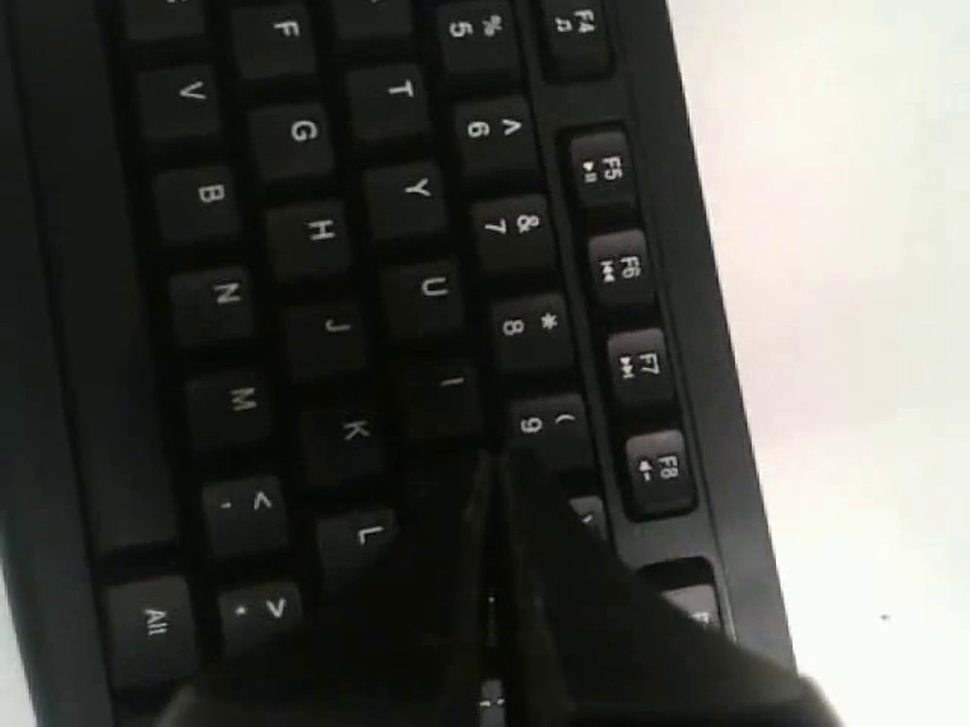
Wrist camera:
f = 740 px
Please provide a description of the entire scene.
A black keyboard with pale lettering lies on a bright white surface, turned sideways so that its characters appear rotated. Dark, blurred gripper fingers extend from the bottom of the view over some of the keys. The white surface to the right is mostly empty, apart from a tiny dark speck.
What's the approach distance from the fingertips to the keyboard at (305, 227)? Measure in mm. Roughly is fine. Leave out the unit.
38
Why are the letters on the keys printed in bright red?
They are white, not red.
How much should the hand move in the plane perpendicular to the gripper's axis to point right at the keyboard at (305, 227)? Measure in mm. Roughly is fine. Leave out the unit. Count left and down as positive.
[35, -43]
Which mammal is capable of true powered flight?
The bat is the only mammal capable of true powered flight.
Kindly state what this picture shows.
The picture shows a close view from above of a dark computer keyboard on a white surface, with a dark gripper reaching over it.
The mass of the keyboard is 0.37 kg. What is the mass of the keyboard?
0.37 kg
